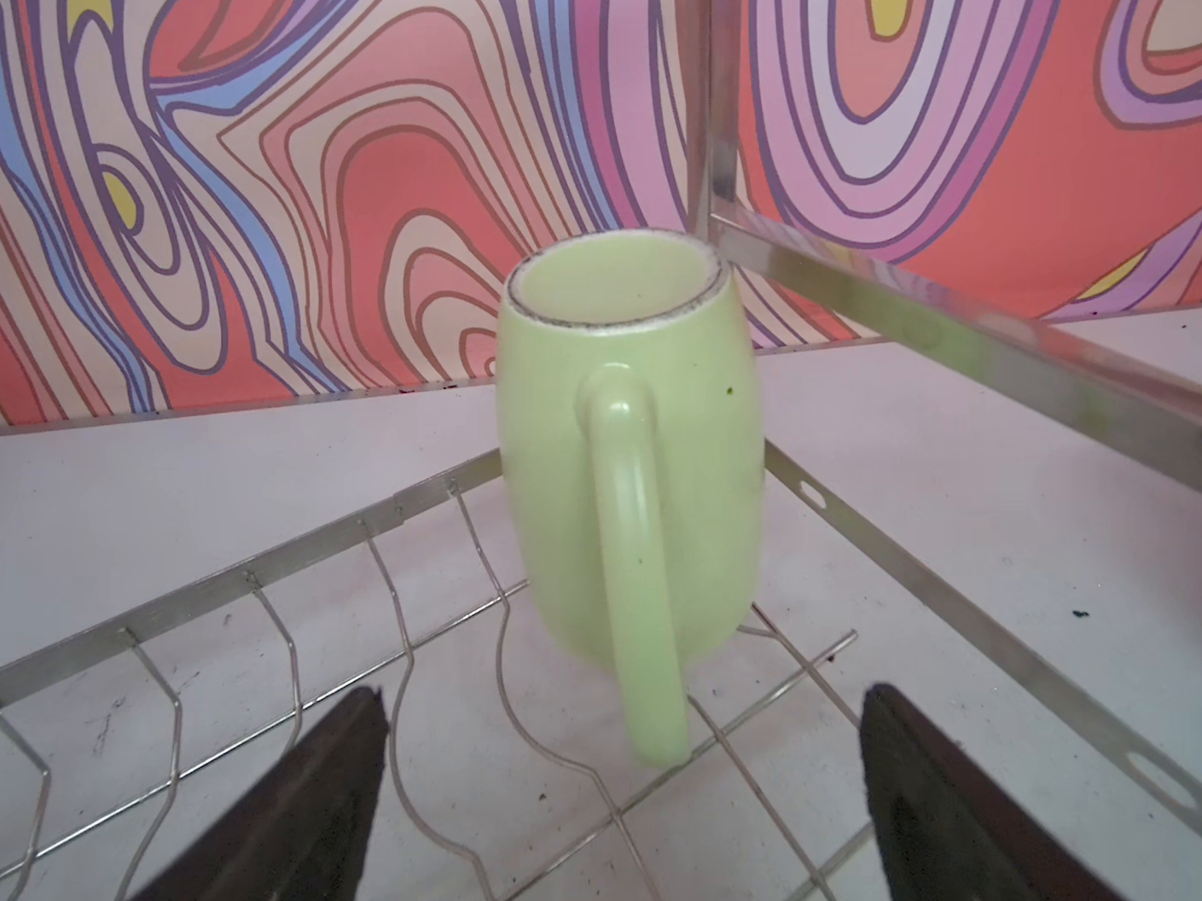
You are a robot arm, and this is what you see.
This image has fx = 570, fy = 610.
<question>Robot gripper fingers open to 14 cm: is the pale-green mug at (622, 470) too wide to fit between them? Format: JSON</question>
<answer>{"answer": false}</answer>
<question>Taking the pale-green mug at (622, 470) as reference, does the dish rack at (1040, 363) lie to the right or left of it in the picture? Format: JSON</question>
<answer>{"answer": "right"}</answer>
